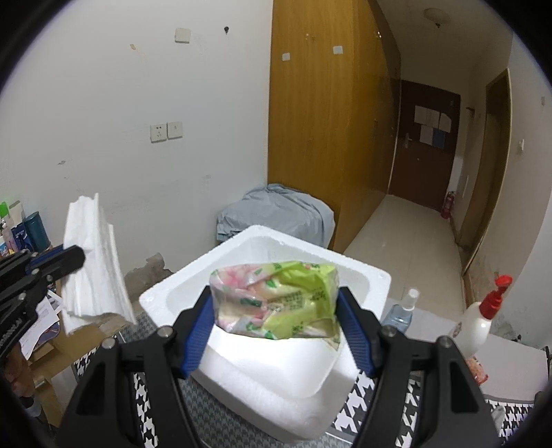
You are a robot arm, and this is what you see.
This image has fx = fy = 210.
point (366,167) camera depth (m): 1.6
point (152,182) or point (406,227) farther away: point (406,227)
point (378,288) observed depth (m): 0.2
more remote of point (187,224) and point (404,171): point (404,171)
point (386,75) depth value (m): 1.5
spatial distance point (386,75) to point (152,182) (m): 2.3
